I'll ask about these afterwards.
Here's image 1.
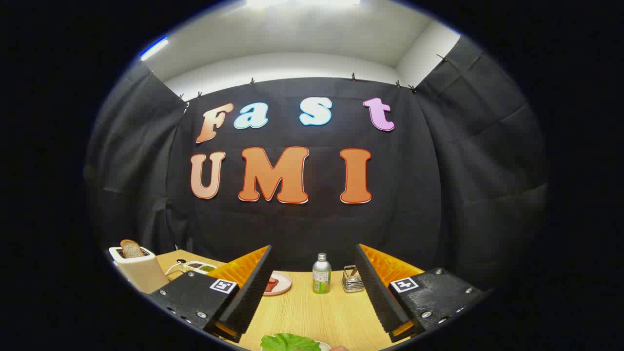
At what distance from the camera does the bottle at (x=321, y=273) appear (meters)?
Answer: 0.415
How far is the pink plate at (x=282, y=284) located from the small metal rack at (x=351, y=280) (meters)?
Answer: 0.262
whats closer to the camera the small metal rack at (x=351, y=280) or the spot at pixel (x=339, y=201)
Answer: small metal rack at (x=351, y=280)
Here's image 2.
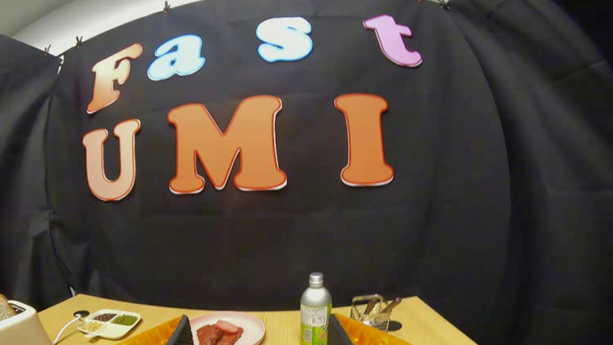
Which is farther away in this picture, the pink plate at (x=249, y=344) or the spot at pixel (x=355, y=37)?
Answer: spot at pixel (x=355, y=37)
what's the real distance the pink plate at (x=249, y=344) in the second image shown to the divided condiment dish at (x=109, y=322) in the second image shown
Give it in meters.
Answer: 0.384
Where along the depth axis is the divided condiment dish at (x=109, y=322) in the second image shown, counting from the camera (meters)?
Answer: 0.431
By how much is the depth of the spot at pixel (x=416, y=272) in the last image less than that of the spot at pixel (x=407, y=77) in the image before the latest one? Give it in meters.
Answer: 0.232
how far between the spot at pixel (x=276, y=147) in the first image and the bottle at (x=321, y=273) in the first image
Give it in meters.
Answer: 0.718
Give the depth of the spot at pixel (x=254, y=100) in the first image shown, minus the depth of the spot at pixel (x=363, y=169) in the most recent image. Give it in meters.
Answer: 0.144
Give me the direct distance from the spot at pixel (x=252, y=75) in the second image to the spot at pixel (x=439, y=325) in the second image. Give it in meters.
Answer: 0.962
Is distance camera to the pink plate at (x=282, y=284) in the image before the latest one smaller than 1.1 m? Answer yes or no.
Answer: yes
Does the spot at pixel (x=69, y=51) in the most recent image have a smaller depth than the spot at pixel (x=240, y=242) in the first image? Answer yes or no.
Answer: no
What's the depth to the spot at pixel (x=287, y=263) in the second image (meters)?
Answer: 0.740
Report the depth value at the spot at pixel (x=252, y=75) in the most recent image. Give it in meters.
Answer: 0.820
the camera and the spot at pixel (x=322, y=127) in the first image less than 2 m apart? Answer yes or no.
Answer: yes
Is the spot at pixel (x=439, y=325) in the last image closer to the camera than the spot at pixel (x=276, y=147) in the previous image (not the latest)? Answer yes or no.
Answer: yes
